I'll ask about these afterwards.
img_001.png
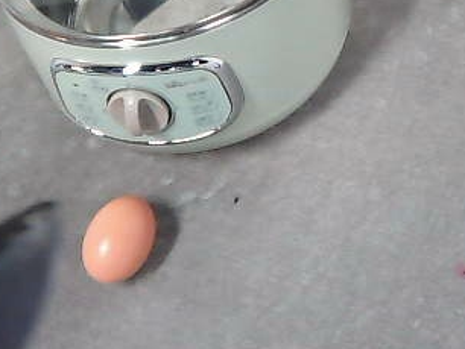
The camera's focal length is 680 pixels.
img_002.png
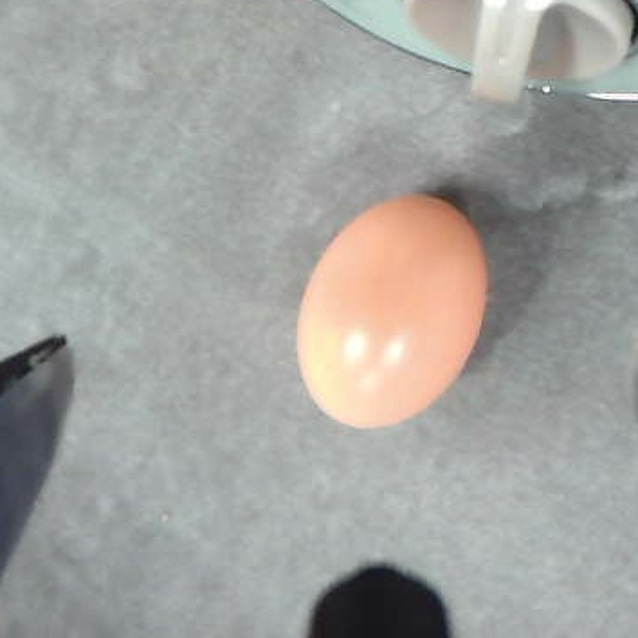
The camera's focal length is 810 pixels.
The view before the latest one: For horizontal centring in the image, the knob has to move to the right.
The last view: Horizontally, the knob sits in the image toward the right.
